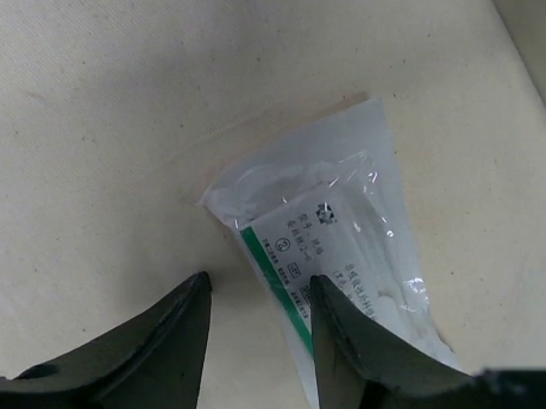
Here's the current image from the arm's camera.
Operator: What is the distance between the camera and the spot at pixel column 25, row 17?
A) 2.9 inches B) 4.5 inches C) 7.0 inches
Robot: B
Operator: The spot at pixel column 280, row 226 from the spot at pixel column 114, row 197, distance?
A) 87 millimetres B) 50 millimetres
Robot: B
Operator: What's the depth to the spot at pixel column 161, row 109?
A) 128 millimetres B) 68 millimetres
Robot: A
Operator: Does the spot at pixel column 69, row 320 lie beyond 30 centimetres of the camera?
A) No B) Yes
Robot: A
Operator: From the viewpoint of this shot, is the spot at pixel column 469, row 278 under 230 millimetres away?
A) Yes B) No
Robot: A
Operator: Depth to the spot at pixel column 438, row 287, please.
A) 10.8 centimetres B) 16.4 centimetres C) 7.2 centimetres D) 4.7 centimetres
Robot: B
